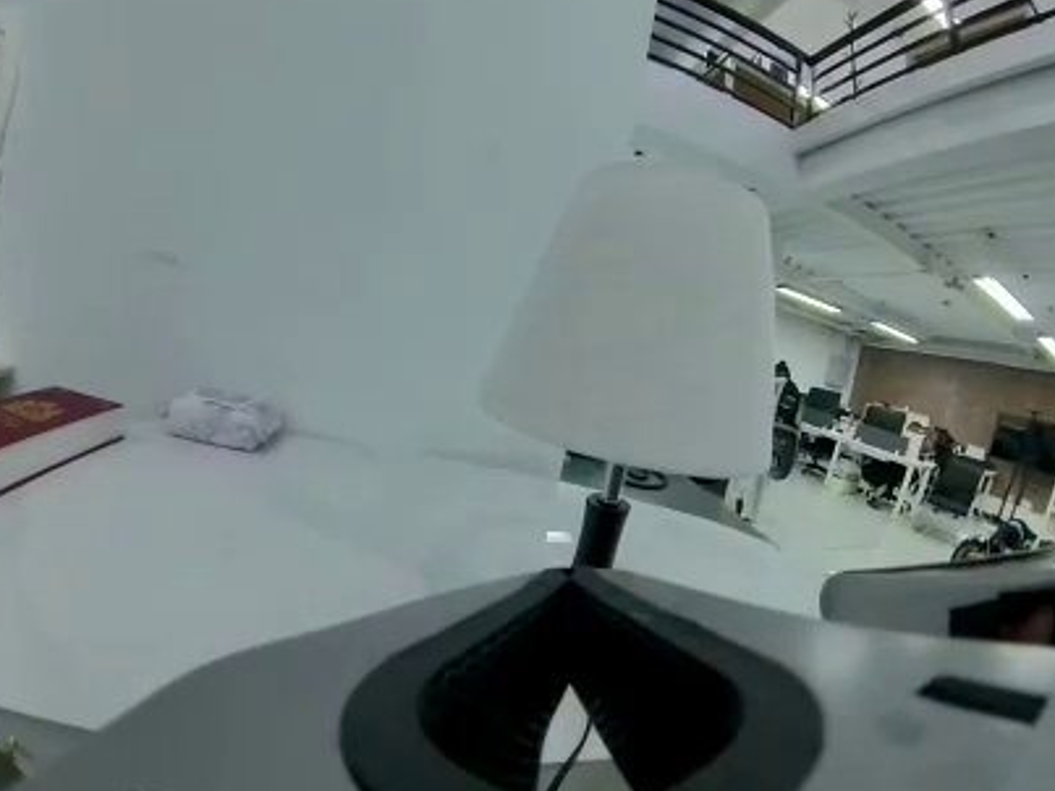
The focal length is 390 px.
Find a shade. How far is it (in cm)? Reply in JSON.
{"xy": [634, 328], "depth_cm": 20.4}
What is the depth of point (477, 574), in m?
0.384
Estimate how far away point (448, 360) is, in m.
0.670
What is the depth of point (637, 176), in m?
0.218
